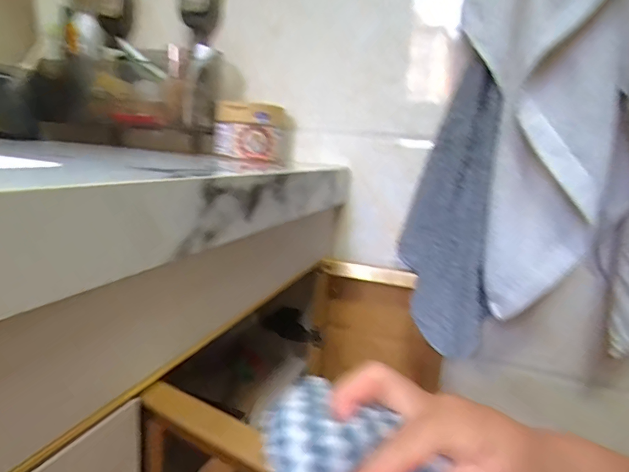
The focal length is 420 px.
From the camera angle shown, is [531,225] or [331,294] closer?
[531,225]

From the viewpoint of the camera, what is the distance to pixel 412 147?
583 millimetres

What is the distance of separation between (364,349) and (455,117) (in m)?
0.370

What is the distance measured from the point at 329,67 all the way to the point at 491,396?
538 mm

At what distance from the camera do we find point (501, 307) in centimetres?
49.2

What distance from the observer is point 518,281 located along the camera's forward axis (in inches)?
18.61

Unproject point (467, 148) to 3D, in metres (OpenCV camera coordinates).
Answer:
(0.186, -0.106, 0.509)

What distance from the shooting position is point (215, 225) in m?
0.298

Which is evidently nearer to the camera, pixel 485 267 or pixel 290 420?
pixel 290 420

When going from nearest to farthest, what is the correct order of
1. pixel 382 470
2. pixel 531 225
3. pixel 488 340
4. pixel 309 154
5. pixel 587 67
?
1. pixel 382 470
2. pixel 587 67
3. pixel 531 225
4. pixel 488 340
5. pixel 309 154

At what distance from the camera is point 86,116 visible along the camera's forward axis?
0.666 meters

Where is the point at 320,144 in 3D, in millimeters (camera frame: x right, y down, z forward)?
(9, -140, 640)

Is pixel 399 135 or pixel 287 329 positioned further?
pixel 287 329

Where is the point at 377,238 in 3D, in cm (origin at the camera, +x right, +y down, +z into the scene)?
(9.5, 0.4, 63.0)

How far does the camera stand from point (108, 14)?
0.698 metres

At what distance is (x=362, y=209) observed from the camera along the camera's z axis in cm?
63.1

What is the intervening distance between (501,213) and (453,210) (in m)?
0.057

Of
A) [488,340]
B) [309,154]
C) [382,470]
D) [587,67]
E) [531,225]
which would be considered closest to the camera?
[382,470]

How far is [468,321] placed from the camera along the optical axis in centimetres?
50.1

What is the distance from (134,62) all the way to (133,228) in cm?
52.4

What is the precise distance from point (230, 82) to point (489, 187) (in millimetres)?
431

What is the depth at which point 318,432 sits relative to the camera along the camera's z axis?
0.653ft

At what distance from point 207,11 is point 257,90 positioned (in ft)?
0.459
